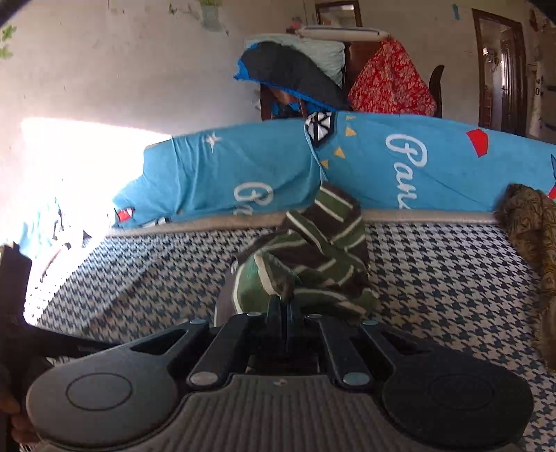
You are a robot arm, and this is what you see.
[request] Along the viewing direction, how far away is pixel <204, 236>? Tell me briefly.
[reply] 0.464 m.
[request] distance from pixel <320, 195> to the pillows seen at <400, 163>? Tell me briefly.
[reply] Around 0.161 m, point to point.
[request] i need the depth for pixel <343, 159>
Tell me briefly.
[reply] Its depth is about 0.430 m.
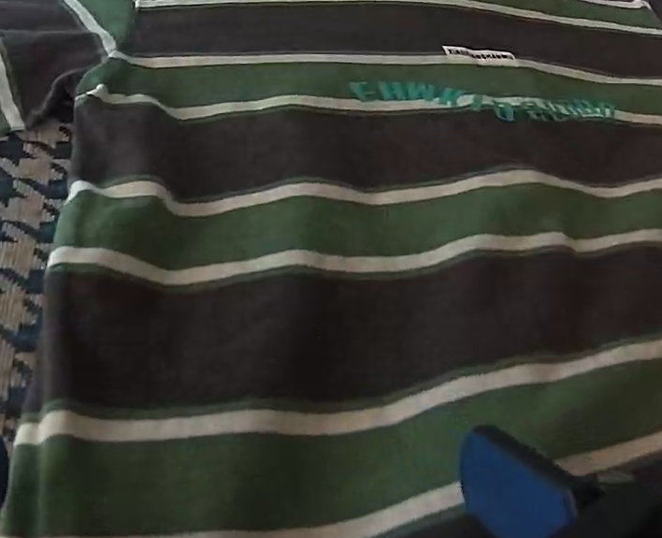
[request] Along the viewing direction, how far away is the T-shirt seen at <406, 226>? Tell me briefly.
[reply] 0.236 m.
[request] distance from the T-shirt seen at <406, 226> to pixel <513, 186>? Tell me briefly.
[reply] Around 0.053 m, point to point.
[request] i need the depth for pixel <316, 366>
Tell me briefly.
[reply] Its depth is about 0.190 m.
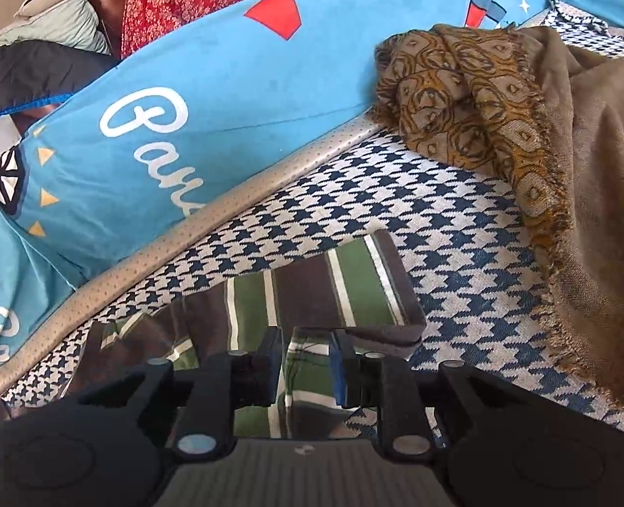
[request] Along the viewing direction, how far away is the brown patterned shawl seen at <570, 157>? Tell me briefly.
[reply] 0.199 m.
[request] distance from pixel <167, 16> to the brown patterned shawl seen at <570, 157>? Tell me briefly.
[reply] Around 1.089 m, point to point.
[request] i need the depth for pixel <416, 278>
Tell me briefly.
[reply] Its depth is about 0.228 m.
